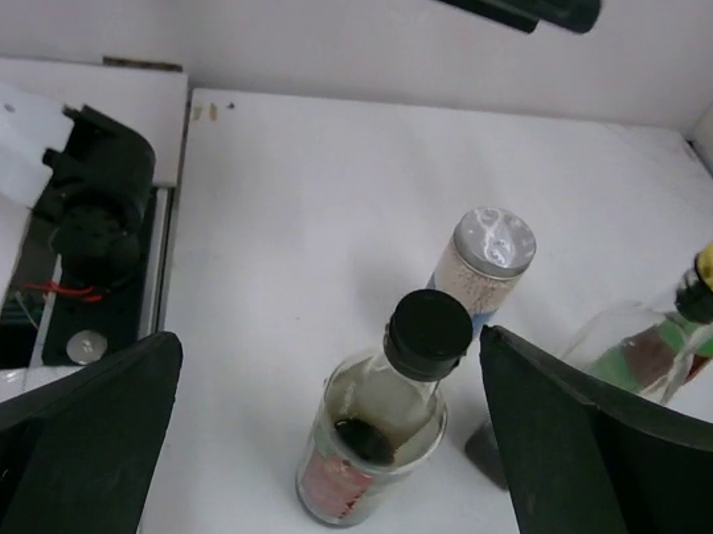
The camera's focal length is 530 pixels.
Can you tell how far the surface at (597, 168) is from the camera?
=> 69.2 centimetres
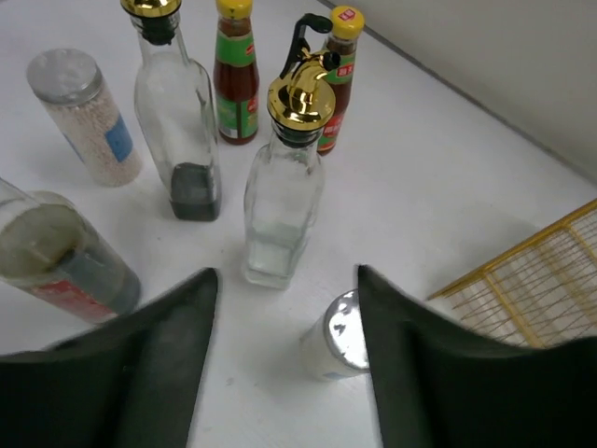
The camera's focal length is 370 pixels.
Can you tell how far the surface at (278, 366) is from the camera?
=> 37.7 centimetres
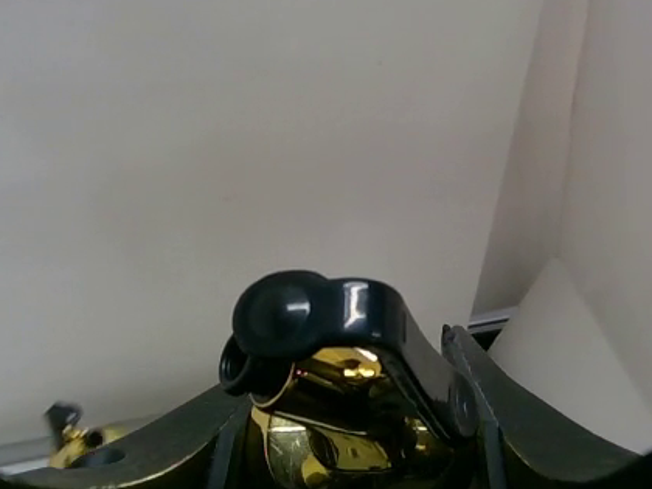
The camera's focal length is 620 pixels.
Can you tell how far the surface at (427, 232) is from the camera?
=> 54.5 centimetres
